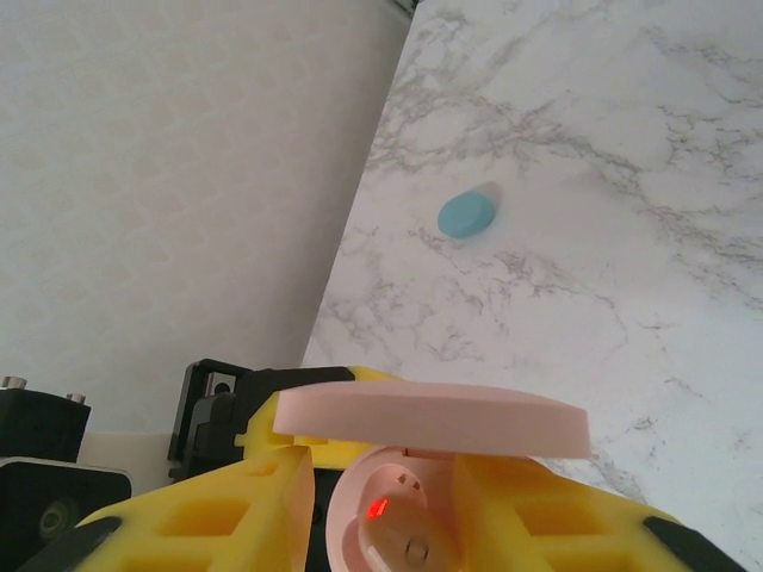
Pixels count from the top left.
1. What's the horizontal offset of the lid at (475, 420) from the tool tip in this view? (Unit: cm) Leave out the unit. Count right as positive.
1.2
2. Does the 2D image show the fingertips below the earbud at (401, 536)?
no
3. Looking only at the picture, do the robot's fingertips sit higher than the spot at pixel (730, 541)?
yes
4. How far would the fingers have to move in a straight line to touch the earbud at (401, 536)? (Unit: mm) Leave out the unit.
16
